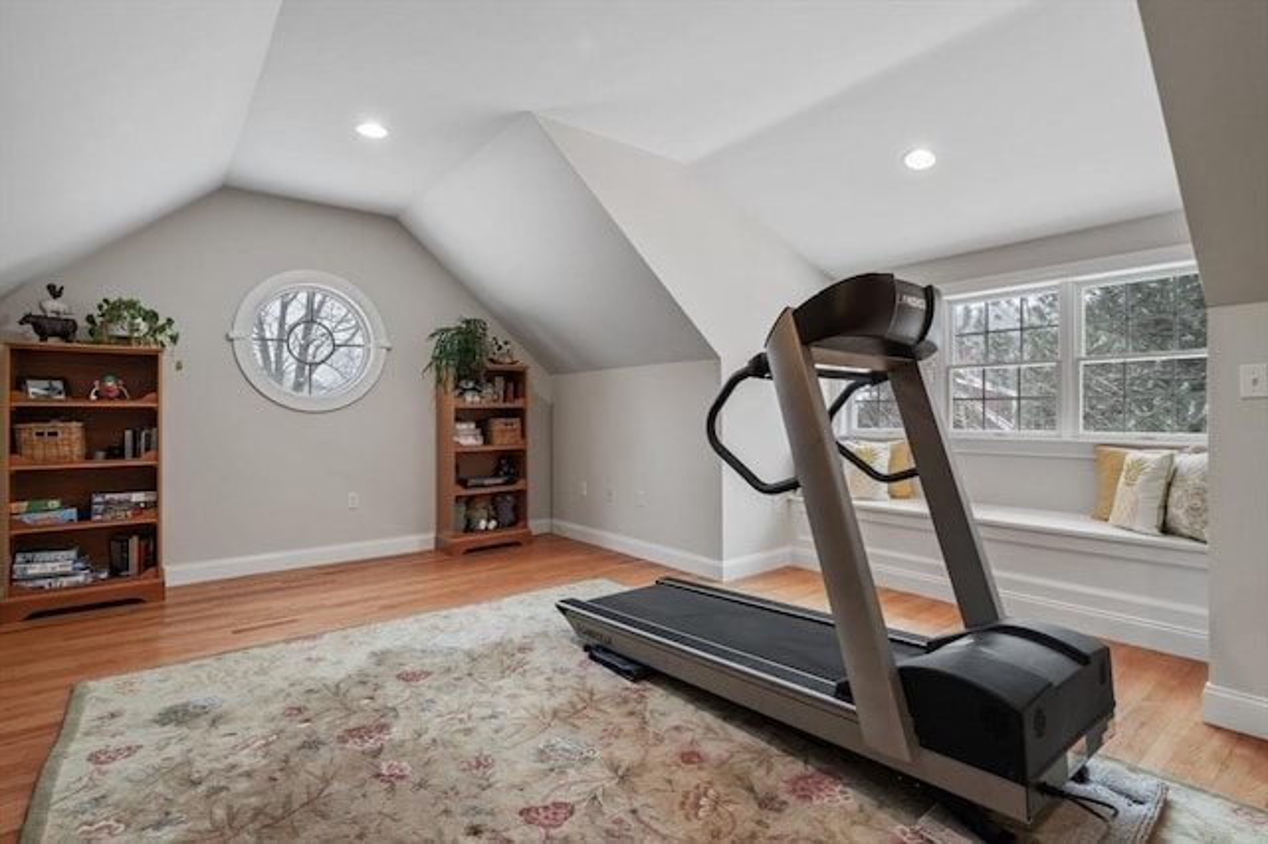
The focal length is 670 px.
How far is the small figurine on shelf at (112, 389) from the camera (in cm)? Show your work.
Endpoints: (87, 394), (130, 394)
Physical size ≈ 24.2 cm
Apparent size = 130 − 87 = 43 px
Distance = focal length × physical size / apparent size = 670 × 24.2 / 43 = 377.1 cm
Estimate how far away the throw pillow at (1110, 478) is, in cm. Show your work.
Endpoints: (1117, 445), (1095, 519)
Physical size ≈ 39.9 cm
Apparent size = √((1117 − 1095)² + (519 − 445)²) = 77 px
Distance = focal length × physical size / apparent size = 670 × 39.9 / 77 = 347.2 cm
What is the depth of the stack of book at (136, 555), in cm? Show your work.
Endpoints: (110, 554), (157, 554)
Physical size ≈ 26.7 cm
Apparent size = 157 − 110 = 47 px
Distance = focal length × physical size / apparent size = 670 × 26.7 / 47 = 380.6 cm
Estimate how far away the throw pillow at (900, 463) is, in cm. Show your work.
Endpoints: (903, 439), (902, 499)
Physical size ≈ 40.1 cm
Apparent size = √((903 − 902)² + (499 − 439)²) = 60 px
Distance = focal length × physical size / apparent size = 670 × 40.1 / 60 = 447.8 cm
